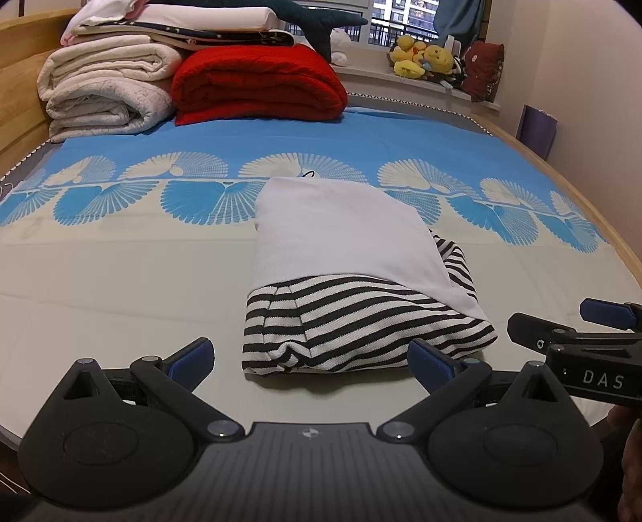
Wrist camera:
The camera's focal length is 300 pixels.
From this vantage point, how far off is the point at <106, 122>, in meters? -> Around 0.760 m.
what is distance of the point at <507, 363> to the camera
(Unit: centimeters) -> About 31.3 cm.
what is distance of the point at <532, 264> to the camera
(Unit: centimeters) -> The camera is 47.1 cm from the point at <532, 264>.
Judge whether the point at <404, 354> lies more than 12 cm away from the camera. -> Yes.
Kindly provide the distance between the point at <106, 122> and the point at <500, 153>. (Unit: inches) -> Looks like 58.3 in.
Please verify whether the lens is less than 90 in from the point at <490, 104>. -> Yes.
